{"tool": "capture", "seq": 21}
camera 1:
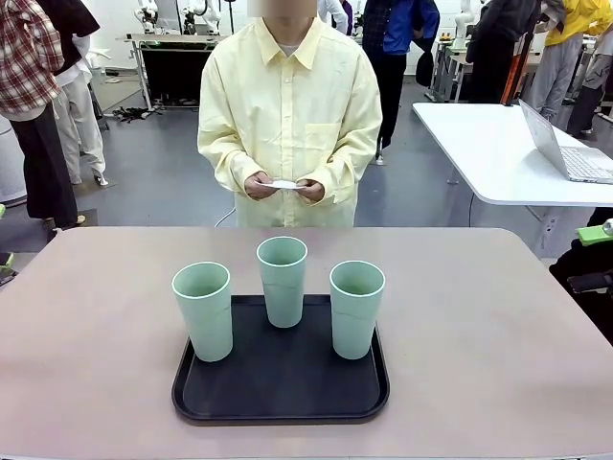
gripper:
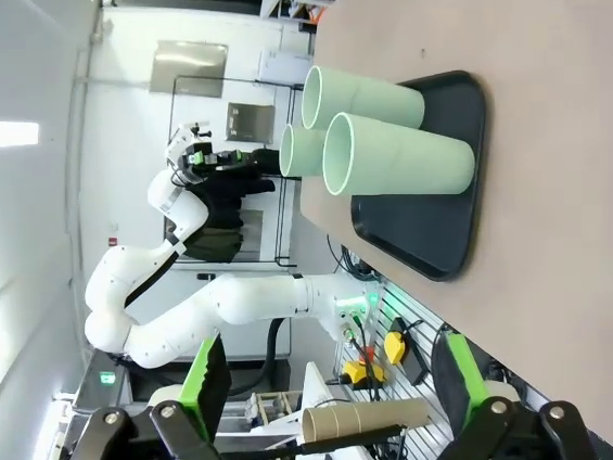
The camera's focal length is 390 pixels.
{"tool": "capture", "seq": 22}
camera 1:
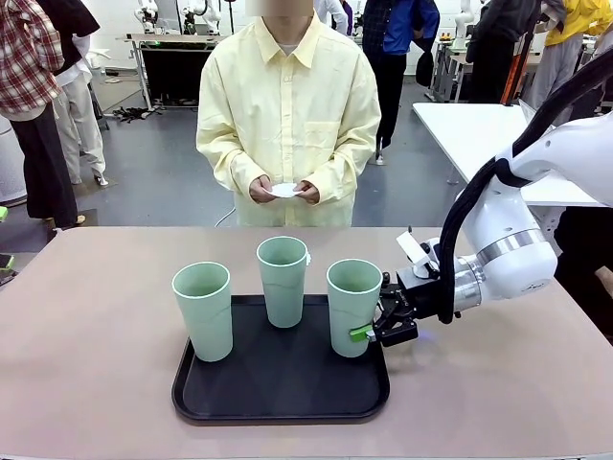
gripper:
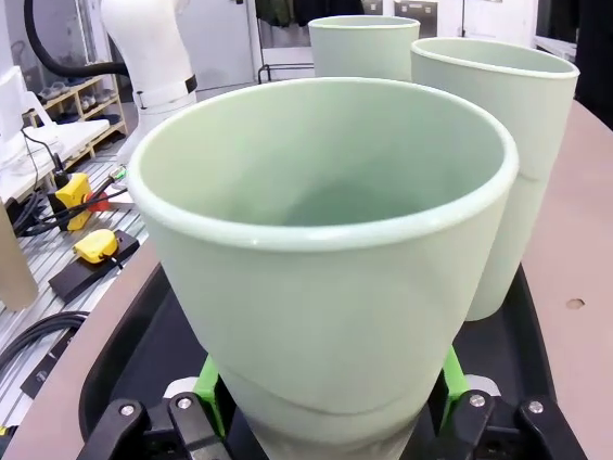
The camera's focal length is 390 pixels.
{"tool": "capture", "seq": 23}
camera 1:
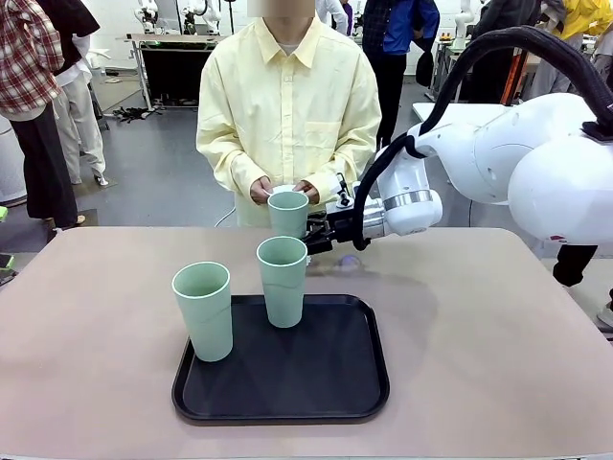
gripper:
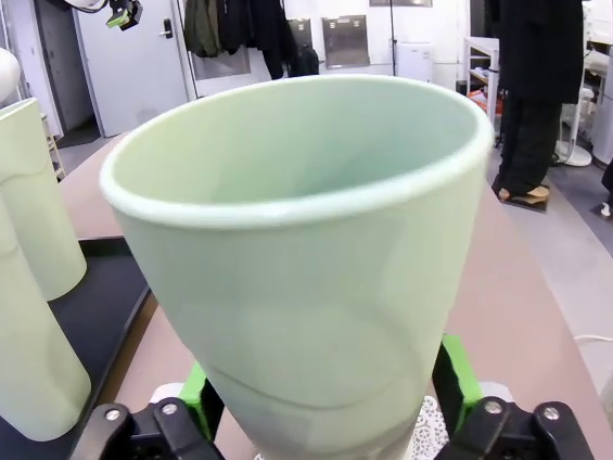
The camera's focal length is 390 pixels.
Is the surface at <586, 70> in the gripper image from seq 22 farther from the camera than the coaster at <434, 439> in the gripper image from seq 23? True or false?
True.
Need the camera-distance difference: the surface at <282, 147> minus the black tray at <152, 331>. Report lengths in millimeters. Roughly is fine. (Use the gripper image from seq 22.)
-131
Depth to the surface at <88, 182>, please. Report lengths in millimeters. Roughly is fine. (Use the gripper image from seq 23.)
504
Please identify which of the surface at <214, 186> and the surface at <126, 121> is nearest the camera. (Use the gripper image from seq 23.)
surface at <214, 186>
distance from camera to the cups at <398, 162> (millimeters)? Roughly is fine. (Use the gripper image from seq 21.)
383
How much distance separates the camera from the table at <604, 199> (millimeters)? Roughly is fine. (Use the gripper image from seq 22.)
334
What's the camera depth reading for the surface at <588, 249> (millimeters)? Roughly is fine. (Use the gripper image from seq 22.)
277
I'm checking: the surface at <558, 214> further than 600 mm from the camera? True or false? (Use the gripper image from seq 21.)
False.
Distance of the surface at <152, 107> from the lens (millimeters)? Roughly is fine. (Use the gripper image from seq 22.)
605
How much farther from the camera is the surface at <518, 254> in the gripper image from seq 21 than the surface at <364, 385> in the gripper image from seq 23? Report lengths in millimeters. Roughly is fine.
279
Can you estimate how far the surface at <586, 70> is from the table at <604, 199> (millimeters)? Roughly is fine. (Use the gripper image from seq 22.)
1777
